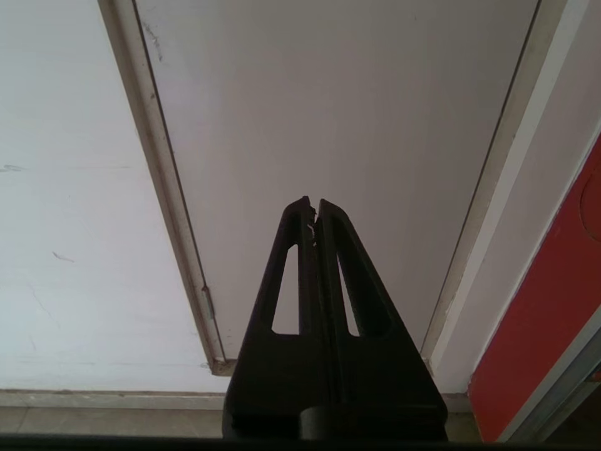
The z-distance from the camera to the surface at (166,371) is one thousand four hundred eighty-two millimetres.
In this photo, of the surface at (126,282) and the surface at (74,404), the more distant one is the surface at (74,404).
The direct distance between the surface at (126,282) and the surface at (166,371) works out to four hundred ninety-six millimetres.
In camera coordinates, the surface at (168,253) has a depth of one thousand seventy-six millimetres.
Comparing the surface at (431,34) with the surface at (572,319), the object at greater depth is the surface at (572,319).
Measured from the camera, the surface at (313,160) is nine hundred thirty-four millimetres away.
